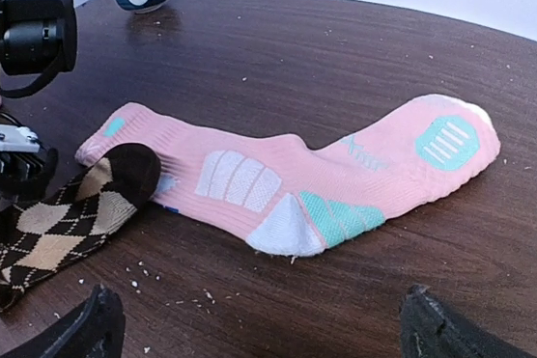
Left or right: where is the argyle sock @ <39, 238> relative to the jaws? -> left
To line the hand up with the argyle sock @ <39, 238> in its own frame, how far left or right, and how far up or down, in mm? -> left by 165 millimetres, then down by 66 millimetres
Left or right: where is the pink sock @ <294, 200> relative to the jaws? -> right
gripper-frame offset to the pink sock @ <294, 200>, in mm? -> right by 23 millimetres, then down by 32 millimetres, then forward by 108 millimetres
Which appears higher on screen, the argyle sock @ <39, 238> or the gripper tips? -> the argyle sock @ <39, 238>
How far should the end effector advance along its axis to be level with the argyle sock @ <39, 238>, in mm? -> 91 millimetres
